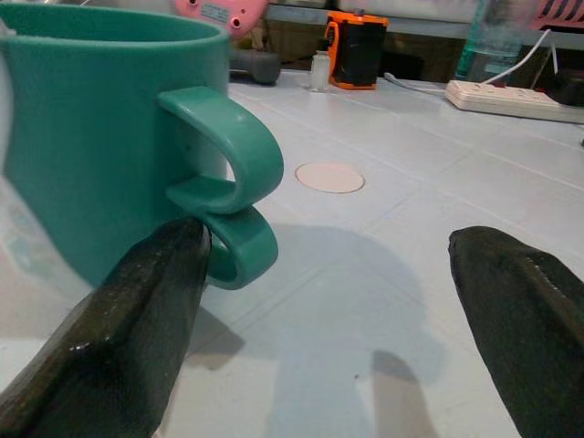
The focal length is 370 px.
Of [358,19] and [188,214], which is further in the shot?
[358,19]

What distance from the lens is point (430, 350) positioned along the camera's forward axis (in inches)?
5.71

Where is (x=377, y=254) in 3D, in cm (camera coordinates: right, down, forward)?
(4.6, 2.2, 19.4)

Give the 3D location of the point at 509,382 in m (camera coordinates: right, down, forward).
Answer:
(0.044, 0.034, 0.073)

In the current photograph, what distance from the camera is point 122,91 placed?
0.286ft

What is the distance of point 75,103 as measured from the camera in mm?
85

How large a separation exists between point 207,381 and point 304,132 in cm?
25.7

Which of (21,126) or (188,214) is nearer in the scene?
(21,126)

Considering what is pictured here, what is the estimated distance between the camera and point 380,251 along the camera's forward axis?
0.197m

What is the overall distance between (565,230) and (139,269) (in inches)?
10.52

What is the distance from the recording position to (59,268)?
0.405 ft

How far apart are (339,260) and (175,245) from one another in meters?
0.122

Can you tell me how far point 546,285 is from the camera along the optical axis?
0.066 m

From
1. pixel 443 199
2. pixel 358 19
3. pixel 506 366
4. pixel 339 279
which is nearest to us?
pixel 506 366

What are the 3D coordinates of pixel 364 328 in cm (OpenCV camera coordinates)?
(3.0, 4.7, 15.1)

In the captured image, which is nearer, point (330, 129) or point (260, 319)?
point (260, 319)

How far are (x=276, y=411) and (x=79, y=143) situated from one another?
0.098 m

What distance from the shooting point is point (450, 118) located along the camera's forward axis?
43.5 cm

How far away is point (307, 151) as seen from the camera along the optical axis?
306 millimetres

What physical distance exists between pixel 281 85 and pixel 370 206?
0.995ft

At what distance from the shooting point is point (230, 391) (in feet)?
0.401

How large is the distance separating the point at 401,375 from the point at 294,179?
0.156m

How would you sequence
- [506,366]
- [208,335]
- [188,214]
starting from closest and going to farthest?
[506,366], [188,214], [208,335]
